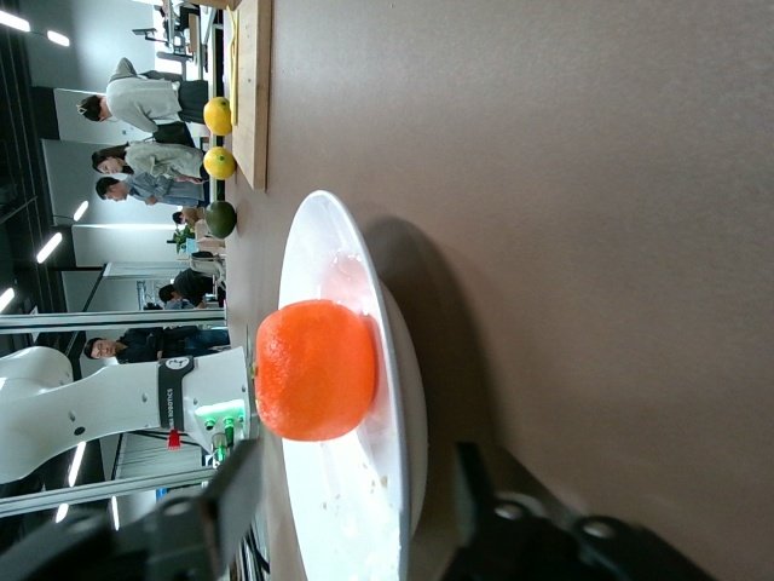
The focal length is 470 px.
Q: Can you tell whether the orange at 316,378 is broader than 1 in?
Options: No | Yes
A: Yes
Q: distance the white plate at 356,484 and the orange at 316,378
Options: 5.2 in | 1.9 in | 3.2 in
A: 3.2 in
